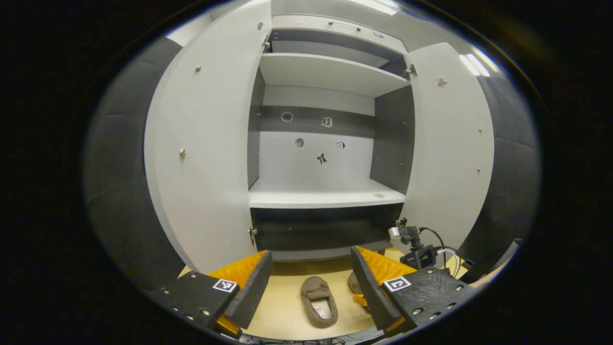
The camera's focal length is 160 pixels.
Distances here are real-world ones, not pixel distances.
distance between point column 262, row 128 and point column 209, row 143 - 0.473 meters.
point column 409, row 180 depth beyond point column 209, row 143 - 0.250 meters.
point column 413, row 177 z-depth - 0.386 meters.
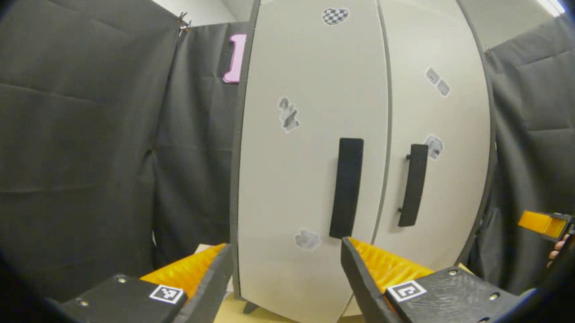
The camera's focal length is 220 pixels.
distance between point column 363, row 272 and point column 180, row 91 - 1.192 meters.
point column 145, row 65 z-depth - 0.850 meters.
